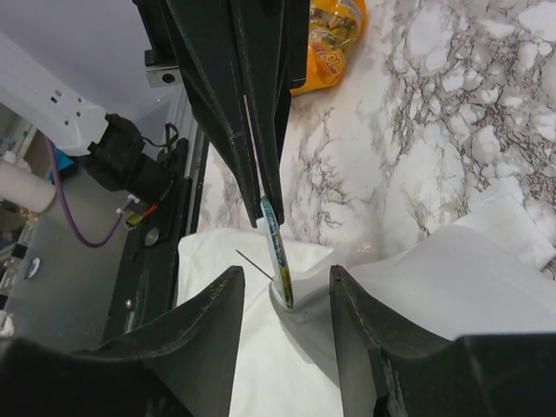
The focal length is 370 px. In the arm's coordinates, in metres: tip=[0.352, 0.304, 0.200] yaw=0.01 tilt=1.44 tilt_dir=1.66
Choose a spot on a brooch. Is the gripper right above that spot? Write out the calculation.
Brooch: at (277, 250)
Spot straight below the gripper: (410, 356)
Gap right in the picture ≈ 0.009 m (measured in the arm's xy plane; from this camera angle, the point appears left of the landing spot)
Gap up in the picture ≈ -0.001 m
Picture right, in the arm's axes = (cos(yaw), sin(yaw)) = (cos(0.01), sin(0.01)) = (1.000, 0.010)
Picture up, in the arm's axes = (-sin(yaw), cos(yaw)) = (-0.010, 1.000)
Move = gap right * picture right + gap up * picture up = 0.009 * (1.000, 0.010) + (-0.001) * (-0.010, 1.000) = (0.009, -0.001) m
Goal = tip + move = (0.352, 0.304) + (0.009, -0.001) = (0.361, 0.303) m
Length of the move = sqrt(0.009^2 + (-0.001)^2) = 0.009 m
Lined up (within 0.02 m)? 0.009 < 0.02, so yes
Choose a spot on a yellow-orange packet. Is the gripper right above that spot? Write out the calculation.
Yellow-orange packet: at (331, 42)
Spot straight below the gripper: (410, 356)
Gap right in the picture ≈ -0.027 m
Gap up in the picture ≈ 0.381 m
Picture right, in the arm's axes = (cos(yaw), sin(yaw)) = (cos(0.01), sin(0.01)) = (1.000, 0.010)
Picture up, in the arm's axes = (-sin(yaw), cos(yaw)) = (-0.010, 1.000)
Move = gap right * picture right + gap up * picture up = -0.027 * (1.000, 0.010) + 0.381 * (-0.010, 1.000) = (-0.031, 0.381) m
Goal = tip + move = (0.352, 0.304) + (-0.031, 0.381) = (0.321, 0.685) m
Length of the move = sqrt((-0.031)^2 + 0.381^2) = 0.382 m
Lined up (within 0.02 m)? 0.382 >= 0.02, so no
